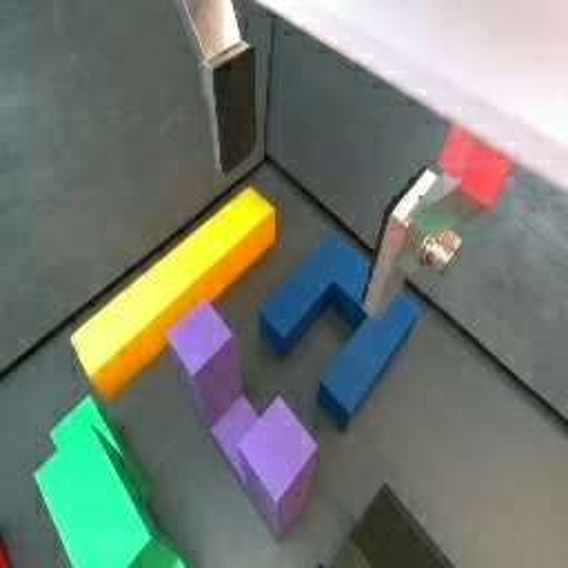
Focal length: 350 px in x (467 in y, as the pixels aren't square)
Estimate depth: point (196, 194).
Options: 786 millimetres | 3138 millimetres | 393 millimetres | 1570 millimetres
393 millimetres
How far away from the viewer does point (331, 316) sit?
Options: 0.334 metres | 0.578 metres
0.334 metres
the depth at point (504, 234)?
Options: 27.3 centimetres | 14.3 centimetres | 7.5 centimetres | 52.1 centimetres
27.3 centimetres
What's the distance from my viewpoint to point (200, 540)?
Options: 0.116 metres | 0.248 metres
0.248 metres
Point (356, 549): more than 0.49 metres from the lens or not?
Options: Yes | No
No
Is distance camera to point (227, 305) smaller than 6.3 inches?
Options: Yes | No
No
